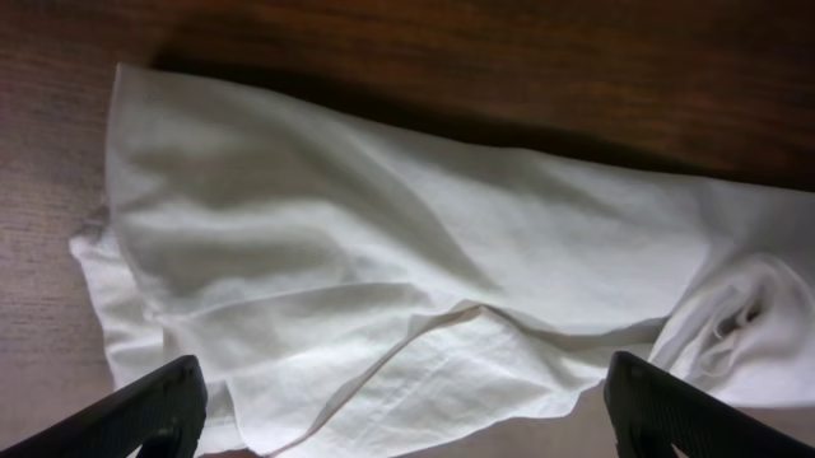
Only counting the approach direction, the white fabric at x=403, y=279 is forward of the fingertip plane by 68 mm.
